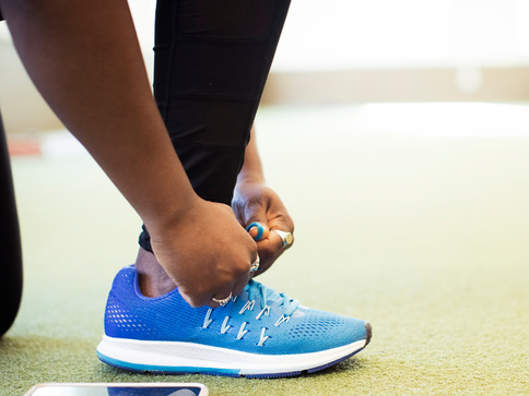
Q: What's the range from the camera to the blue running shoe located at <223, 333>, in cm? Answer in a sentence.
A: Along the camera's viewing axis, the blue running shoe located at <223, 333> is 88.3 cm out.
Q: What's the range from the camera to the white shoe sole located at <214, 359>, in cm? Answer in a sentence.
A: Along the camera's viewing axis, the white shoe sole located at <214, 359> is 88.8 cm out.
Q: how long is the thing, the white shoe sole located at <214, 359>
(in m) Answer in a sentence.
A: Judging from the image, the white shoe sole located at <214, 359> is about 0.252 m long.
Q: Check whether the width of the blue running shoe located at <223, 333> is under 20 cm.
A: Yes
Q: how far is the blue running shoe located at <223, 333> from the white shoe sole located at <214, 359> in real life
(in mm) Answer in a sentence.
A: The distance of the white shoe sole located at <214, 359> from the blue running shoe located at <223, 333> is about 28 mm.
